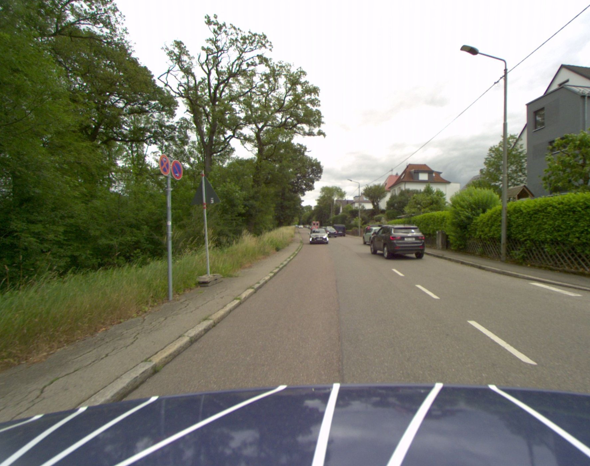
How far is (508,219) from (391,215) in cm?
3863

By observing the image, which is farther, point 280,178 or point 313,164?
point 313,164

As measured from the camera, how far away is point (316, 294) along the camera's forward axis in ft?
25.0

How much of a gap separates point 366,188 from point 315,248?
41.4 metres

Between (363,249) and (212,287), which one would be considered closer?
(212,287)

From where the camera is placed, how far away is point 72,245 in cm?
1930

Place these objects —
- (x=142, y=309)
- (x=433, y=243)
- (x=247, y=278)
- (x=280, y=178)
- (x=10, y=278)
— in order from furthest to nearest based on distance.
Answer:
(x=280, y=178) → (x=433, y=243) → (x=10, y=278) → (x=247, y=278) → (x=142, y=309)

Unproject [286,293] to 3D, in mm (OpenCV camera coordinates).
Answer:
(-168, 1550, 7920)

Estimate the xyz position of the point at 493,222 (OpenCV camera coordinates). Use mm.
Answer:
(8415, -467, 11748)

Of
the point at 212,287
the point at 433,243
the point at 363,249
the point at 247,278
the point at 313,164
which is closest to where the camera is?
the point at 212,287

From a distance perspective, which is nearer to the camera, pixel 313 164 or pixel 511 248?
pixel 511 248

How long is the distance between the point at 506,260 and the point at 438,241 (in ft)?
20.3

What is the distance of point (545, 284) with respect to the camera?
23.8 feet

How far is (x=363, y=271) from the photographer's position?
10.9 m

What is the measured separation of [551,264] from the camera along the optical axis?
28.3 feet

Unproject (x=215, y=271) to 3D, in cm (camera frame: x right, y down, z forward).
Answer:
(-224, 113, 937)

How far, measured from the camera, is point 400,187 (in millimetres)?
56499

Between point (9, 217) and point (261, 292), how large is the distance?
11.6m

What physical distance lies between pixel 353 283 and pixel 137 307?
17.8ft

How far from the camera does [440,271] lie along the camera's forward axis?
34.1 feet

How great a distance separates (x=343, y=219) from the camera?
6364cm

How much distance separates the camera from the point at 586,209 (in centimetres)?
745

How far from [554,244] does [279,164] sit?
2480 cm
